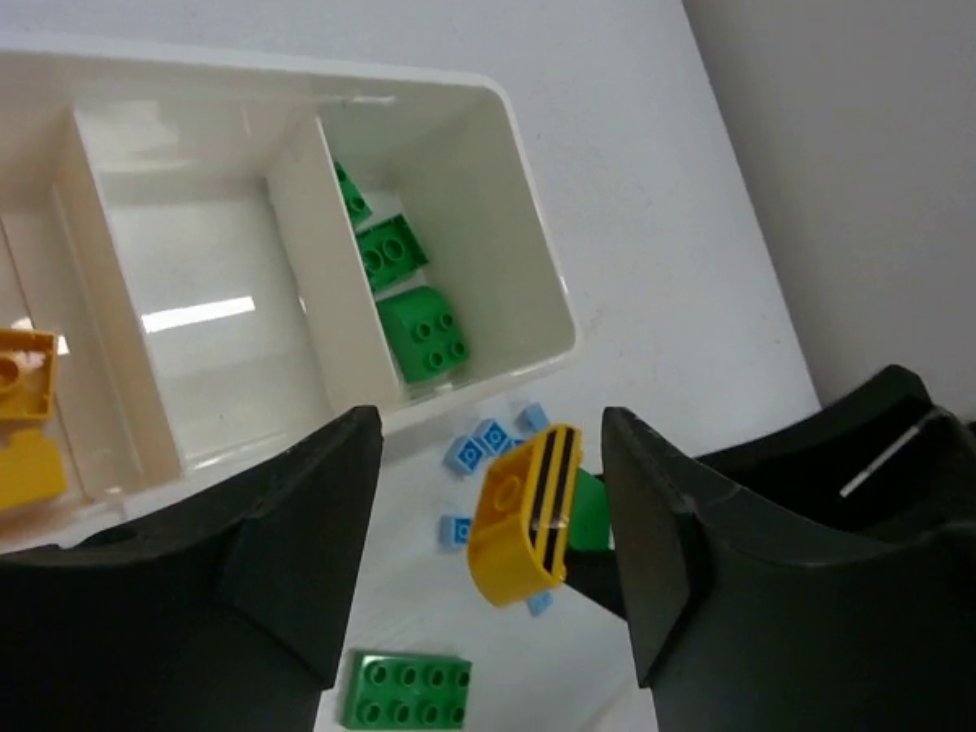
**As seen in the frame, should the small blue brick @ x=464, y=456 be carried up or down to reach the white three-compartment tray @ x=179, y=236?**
up

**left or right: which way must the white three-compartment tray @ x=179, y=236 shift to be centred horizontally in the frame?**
right

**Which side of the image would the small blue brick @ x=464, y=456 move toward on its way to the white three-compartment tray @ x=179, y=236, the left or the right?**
left

